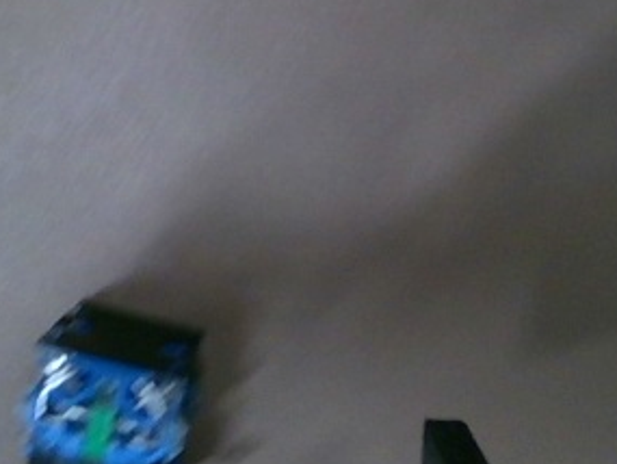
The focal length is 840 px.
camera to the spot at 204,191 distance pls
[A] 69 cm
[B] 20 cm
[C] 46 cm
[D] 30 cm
[B] 20 cm
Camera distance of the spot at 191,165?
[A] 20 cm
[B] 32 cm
[A] 20 cm
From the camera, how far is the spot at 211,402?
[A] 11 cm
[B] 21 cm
[B] 21 cm
